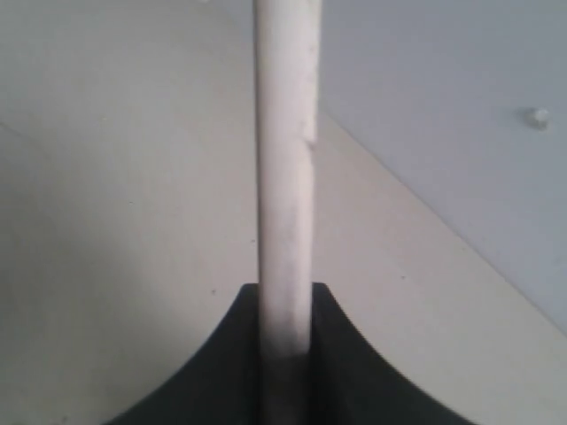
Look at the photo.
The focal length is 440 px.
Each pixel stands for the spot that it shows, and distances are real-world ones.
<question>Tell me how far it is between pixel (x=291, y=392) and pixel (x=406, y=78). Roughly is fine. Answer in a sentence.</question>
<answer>The distance is about 423mm.</answer>
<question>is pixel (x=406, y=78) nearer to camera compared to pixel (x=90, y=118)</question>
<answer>No</answer>
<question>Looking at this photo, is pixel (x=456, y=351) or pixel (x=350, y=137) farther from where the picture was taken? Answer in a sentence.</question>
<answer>It would be pixel (x=350, y=137).</answer>
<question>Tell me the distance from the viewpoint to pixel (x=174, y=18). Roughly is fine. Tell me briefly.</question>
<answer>Estimated at 534mm.</answer>
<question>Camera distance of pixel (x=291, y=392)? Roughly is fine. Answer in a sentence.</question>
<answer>It's roughly 89mm from the lens.</answer>
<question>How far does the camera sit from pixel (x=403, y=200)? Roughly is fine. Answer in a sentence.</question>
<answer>I'd say 411mm.</answer>
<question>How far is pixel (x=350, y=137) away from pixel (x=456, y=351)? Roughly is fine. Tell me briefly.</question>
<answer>Approximately 252mm.</answer>
